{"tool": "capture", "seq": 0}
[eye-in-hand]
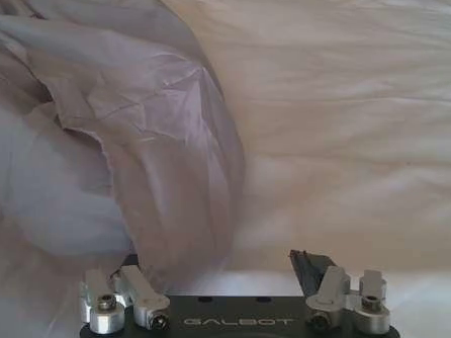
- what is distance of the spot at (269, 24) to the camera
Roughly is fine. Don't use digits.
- seventy-one centimetres
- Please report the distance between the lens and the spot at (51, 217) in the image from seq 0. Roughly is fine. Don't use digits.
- twenty-three centimetres
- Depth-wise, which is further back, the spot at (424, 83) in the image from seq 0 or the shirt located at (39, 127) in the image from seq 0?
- the spot at (424, 83) in the image from seq 0
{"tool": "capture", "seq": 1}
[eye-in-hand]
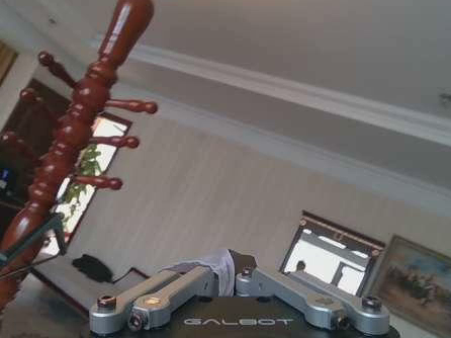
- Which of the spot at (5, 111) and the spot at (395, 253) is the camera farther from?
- the spot at (5, 111)
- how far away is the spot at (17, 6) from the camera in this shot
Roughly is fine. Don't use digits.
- three hundred eighty-four centimetres
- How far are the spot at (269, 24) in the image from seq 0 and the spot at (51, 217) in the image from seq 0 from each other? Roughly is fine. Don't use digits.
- fifty-nine centimetres
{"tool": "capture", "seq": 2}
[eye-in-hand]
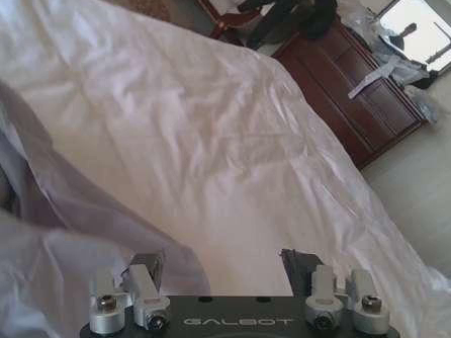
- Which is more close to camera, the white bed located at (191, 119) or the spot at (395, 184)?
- the white bed located at (191, 119)
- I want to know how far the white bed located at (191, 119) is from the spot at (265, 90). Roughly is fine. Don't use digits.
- sixty-two centimetres
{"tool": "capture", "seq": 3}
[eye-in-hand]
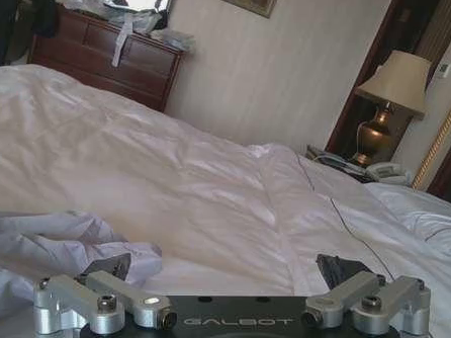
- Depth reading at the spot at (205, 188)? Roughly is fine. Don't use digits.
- one hundred two centimetres
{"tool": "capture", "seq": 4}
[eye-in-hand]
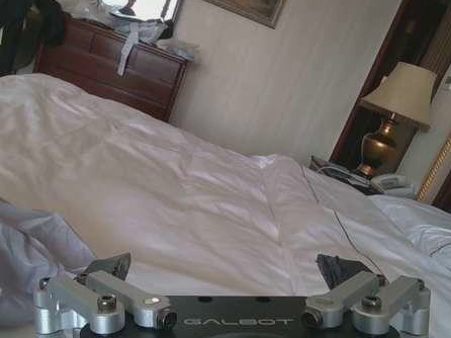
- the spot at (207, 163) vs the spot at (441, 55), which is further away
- the spot at (441, 55)
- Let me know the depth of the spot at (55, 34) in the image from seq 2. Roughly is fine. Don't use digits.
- sixty-seven centimetres
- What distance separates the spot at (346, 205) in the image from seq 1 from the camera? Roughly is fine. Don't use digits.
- three hundred sixty-six centimetres
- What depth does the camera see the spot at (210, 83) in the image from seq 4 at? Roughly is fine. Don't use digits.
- three hundred sixty-nine centimetres
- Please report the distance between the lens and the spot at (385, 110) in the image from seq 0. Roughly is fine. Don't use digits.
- forty-one centimetres
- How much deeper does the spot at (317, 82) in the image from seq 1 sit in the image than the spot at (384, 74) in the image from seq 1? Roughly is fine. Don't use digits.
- forty-eight centimetres
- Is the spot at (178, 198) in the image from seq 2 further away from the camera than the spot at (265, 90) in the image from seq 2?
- no
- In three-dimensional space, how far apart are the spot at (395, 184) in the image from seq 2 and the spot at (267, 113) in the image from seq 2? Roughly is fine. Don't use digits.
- two hundred fifty-three centimetres
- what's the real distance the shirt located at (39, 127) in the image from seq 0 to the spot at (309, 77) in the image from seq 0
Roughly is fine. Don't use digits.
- thirty-four centimetres
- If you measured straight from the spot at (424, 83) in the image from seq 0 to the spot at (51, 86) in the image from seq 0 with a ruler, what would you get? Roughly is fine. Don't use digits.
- forty-one centimetres
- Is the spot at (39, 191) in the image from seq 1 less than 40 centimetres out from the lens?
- no
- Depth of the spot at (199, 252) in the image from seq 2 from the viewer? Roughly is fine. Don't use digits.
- sixty-one centimetres
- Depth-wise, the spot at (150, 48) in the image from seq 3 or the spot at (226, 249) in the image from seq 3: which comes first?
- the spot at (226, 249) in the image from seq 3
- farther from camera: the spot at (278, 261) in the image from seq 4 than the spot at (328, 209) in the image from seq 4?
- no
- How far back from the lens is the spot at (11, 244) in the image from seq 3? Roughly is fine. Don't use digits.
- forty-four centimetres
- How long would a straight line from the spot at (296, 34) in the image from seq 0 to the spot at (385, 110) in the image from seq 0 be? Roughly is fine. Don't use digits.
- thirty-one centimetres
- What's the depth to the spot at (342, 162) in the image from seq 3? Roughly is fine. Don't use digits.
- two hundred forty-four centimetres
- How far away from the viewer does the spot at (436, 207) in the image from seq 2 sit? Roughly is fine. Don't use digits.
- three hundred twenty-six centimetres
